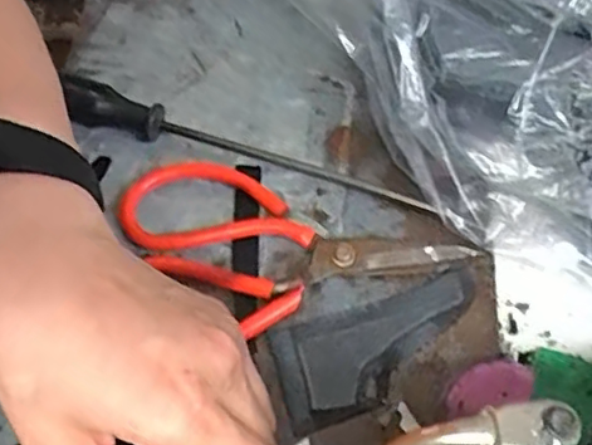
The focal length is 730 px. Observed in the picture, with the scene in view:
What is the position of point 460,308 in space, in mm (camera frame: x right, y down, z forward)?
(84, 44, 368)

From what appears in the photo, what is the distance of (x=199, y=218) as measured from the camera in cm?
40.1

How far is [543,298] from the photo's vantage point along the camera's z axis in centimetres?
37.2

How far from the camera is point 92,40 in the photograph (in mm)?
461

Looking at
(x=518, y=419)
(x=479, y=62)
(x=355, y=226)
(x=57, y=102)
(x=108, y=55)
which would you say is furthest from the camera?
(x=108, y=55)

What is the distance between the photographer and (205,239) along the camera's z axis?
15.22 inches

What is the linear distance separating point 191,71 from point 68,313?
0.255m

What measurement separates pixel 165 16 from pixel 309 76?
4.17 inches

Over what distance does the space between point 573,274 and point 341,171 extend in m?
0.135

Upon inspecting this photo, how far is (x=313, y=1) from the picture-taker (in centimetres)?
42.9

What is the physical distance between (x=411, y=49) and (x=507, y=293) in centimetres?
13.5

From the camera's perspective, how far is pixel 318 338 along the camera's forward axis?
1.181 ft

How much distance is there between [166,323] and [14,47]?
6.60 inches

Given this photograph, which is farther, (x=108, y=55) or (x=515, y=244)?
(x=108, y=55)

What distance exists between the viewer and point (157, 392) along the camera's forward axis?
218 mm

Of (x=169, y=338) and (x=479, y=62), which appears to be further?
(x=479, y=62)

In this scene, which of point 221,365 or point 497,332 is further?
point 497,332

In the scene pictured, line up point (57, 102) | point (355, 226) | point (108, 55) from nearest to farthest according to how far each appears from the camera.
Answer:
point (57, 102), point (355, 226), point (108, 55)

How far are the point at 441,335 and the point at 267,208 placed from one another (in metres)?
0.113

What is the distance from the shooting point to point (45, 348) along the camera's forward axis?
22.3 cm

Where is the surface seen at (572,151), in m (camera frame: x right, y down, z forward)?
(0.132, -0.034, 0.348)

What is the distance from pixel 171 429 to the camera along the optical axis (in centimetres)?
21.5

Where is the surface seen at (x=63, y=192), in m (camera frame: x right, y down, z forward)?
(-0.082, -0.010, 0.260)
